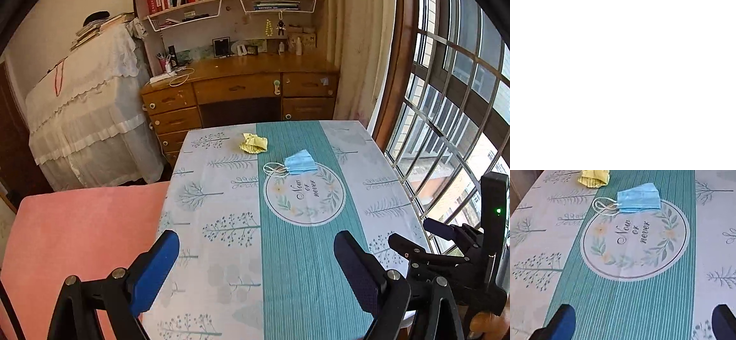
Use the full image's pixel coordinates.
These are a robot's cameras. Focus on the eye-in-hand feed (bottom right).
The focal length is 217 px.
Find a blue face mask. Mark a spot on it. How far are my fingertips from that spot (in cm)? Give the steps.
Where the fingertips would meet: pixel (645, 308), depth ~ 12.9 cm
Blue face mask: pixel (637, 197), depth ~ 42.5 cm
Forward = object depth - fingertip depth = 42.5 - 12.9 = 29.6 cm
Right of the fingertips ~ -1.3 cm
Down from the fingertips ~ -13.7 cm
Straight-line distance = sqrt(forward**2 + right**2 + down**2) = sqrt(29.6**2 + (-1.3)**2 + (-13.7)**2) = 32.6 cm
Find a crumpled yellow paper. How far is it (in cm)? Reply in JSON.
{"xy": [594, 176], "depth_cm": 48.2}
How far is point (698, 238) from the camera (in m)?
0.363
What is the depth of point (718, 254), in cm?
33.8
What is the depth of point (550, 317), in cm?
31.1
